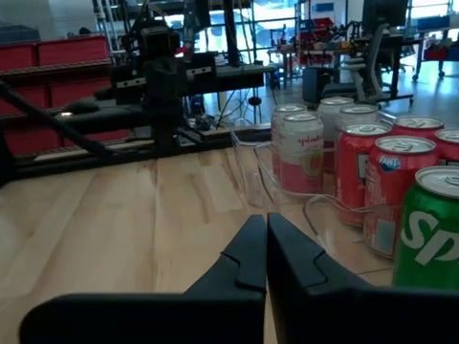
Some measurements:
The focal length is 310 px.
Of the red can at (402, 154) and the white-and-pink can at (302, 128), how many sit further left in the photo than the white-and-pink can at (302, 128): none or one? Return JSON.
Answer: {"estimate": "none"}
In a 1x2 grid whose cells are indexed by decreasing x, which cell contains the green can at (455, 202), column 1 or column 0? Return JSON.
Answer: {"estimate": "column 0"}
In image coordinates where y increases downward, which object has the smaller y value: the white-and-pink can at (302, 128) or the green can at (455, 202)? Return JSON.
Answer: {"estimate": "the white-and-pink can"}
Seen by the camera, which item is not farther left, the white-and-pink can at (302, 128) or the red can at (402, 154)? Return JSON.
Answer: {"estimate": "the red can"}
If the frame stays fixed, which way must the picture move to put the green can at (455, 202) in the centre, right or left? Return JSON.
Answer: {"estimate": "left"}
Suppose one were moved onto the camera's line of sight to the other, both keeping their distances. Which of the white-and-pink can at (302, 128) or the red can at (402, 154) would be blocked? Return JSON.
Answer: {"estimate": "the white-and-pink can"}
